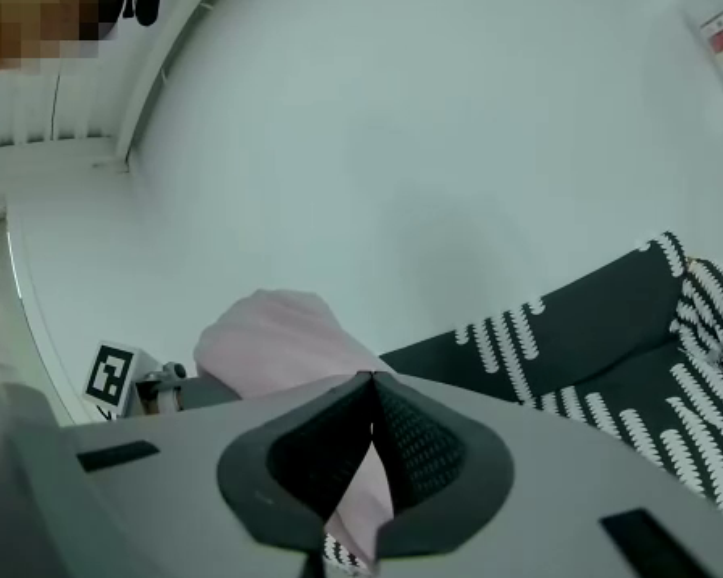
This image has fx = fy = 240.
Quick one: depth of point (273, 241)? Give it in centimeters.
Roughly 106.3 centimeters from the viewpoint.
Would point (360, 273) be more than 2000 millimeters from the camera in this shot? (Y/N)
N
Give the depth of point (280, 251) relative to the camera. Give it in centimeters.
I'd say 106.5 centimeters.
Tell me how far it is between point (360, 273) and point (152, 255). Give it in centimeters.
That's roughly 151.9 centimeters.
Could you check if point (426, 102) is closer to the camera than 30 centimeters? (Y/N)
N
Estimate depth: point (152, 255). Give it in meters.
Roughly 1.394 meters.
